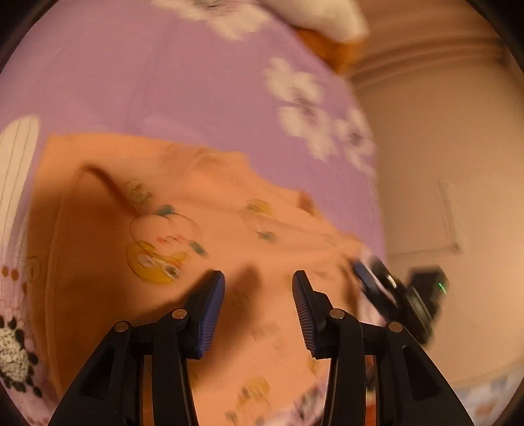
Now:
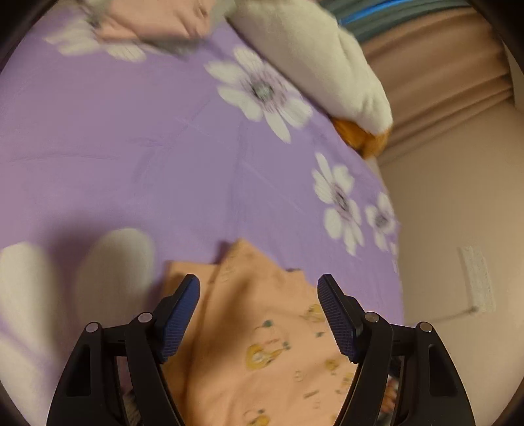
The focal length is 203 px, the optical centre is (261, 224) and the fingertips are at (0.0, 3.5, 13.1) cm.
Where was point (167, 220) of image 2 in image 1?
[58, 95]
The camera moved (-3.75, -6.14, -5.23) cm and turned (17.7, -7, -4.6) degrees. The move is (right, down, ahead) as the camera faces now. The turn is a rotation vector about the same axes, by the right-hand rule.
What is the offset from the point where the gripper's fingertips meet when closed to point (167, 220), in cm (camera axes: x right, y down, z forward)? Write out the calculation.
Same point in image 1: (58, 95)
Lens distortion: too large to triangulate
Depth by eye ~ 14.5 cm
Right of the camera ~ -7.2 cm
Down from the camera ~ -0.4 cm
From the fingertips = (right, down, depth) - fingertips = (-7.2, -0.4, 14.5) - (0.0, 3.5, 13.1) = (-7.2, -3.9, 1.4) cm
Between the fingers? no
